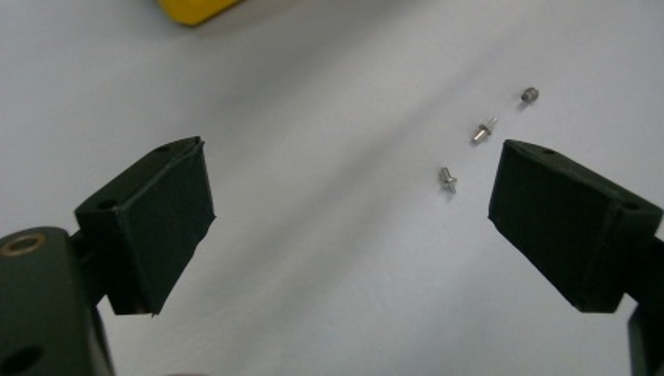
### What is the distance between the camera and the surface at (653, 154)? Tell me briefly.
Roughly 207mm.

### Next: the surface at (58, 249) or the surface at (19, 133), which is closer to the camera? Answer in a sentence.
The closer one is the surface at (58, 249).

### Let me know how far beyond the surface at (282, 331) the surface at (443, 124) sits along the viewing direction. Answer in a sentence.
My estimate is 42mm.

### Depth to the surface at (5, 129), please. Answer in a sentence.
It's roughly 209mm from the lens.

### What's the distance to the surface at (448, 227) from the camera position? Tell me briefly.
Depth: 190mm.

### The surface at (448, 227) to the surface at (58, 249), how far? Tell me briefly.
Somewhere around 173mm.

